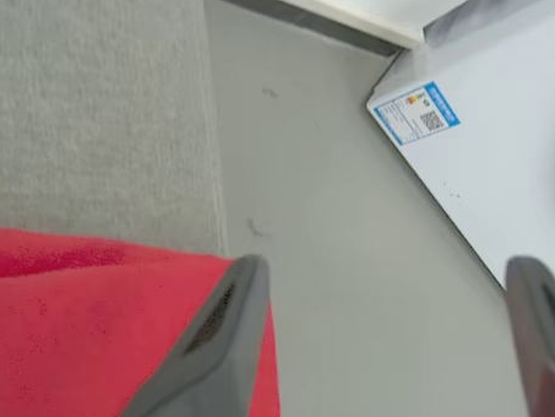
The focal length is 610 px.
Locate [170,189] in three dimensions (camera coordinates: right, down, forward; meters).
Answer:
(-0.041, -0.007, 0.244)

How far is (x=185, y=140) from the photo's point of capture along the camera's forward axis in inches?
10.06

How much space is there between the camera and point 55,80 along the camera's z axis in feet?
0.723

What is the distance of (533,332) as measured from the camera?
86mm

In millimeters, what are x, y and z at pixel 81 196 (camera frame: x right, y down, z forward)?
(-65, -4, 216)

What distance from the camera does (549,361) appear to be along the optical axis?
78 millimetres

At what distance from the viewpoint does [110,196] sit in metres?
0.224

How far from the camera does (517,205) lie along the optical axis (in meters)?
0.763

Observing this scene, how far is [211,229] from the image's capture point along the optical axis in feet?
0.834

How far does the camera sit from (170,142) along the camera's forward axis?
0.250 m

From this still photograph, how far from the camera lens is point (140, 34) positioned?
25.1 cm

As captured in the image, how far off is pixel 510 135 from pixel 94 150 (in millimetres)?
601

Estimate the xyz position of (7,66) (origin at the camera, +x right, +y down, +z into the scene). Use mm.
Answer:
(-85, -45, 210)
